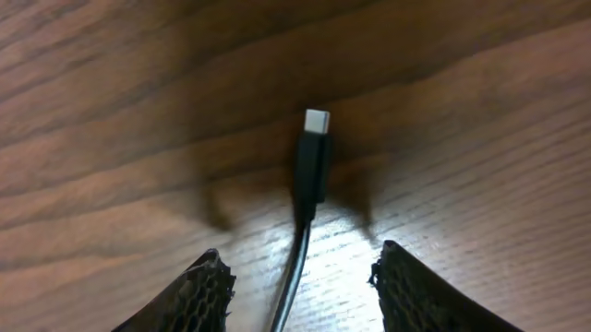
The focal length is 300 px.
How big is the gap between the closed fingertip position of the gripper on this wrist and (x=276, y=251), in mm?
20

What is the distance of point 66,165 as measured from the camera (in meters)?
0.11

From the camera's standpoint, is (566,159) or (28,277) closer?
(566,159)

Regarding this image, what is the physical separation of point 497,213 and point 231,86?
4.03 inches

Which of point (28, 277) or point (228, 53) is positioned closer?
point (228, 53)

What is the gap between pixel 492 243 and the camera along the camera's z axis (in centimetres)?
10.8

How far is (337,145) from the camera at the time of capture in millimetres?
102

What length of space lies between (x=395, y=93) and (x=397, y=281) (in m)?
0.06

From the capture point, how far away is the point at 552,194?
4.02 inches

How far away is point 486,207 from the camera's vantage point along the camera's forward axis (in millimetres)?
105

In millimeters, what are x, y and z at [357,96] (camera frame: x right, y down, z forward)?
(21, -22, 97)

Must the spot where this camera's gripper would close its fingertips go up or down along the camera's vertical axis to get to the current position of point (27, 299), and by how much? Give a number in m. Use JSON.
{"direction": "down", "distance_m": 0.023}

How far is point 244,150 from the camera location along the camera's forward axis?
104 millimetres

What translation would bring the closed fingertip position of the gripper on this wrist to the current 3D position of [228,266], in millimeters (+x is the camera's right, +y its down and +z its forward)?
(-25, 5, 22)

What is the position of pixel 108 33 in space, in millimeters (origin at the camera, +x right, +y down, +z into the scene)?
(-60, -43, 97)

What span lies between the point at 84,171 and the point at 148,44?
0.05 meters

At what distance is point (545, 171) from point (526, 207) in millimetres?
14

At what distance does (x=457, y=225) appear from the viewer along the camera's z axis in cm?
10.7

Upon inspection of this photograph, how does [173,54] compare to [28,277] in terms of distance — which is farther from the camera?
[28,277]

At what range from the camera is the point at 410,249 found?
11.0 cm

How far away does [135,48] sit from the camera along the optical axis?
0.10 m

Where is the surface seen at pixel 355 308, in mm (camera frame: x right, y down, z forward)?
(25, 57, 119)

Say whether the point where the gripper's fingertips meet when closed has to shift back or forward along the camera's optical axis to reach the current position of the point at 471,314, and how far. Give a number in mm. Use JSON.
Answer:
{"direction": "back", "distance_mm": 38}

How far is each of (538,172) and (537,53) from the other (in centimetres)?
3.9

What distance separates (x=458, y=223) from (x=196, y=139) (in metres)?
0.10
